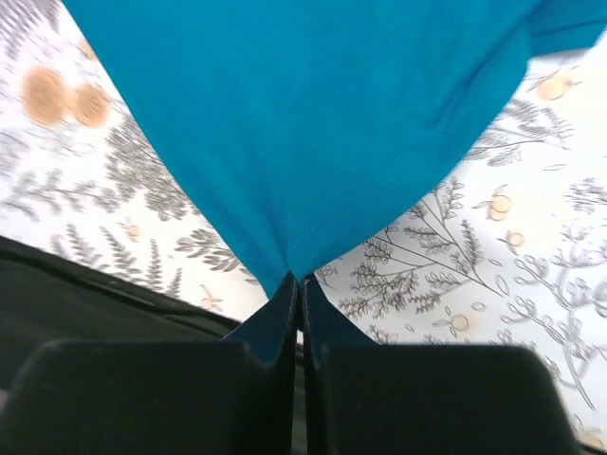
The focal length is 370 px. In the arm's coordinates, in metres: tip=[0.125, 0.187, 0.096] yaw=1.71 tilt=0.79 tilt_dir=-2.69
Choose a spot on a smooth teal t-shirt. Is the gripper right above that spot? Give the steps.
Smooth teal t-shirt: pixel (304, 120)
Spot straight below the gripper: (336, 251)
Gap right in the image ≈ -0.018 m
Gap up in the image ≈ 0.072 m
Image right, in the arm's axes = (cos(yaw), sin(yaw)) = (cos(1.71), sin(1.71)) = (-0.139, 0.990)
Image up, in the arm's axes = (-sin(yaw), cos(yaw)) = (-0.990, -0.139)
Move = gap right × image right + gap up × image up = -0.018 × (-0.139, 0.990) + 0.072 × (-0.990, -0.139) = (-0.069, -0.028) m
New position = tip + move = (0.125, 0.187) + (-0.069, -0.028) = (0.056, 0.159) m
Distance to move = √((-0.069)² + (-0.028)²) = 0.074 m
Lined up (within 0.02 m)? 0.074 ≥ 0.02, so no
